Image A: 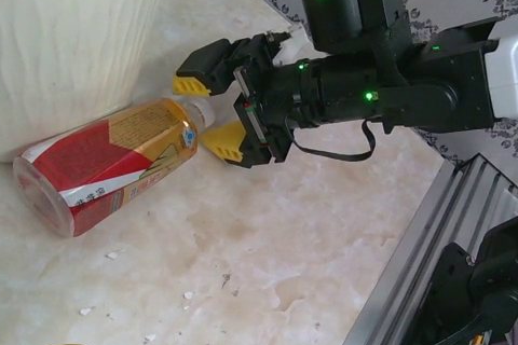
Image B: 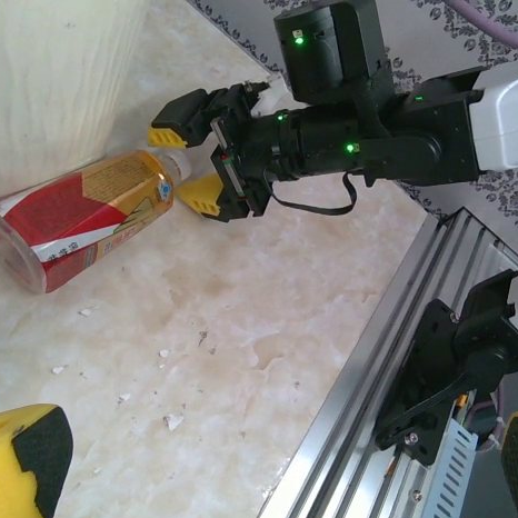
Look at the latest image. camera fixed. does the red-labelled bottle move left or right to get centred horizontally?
right

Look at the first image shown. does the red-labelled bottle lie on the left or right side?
left

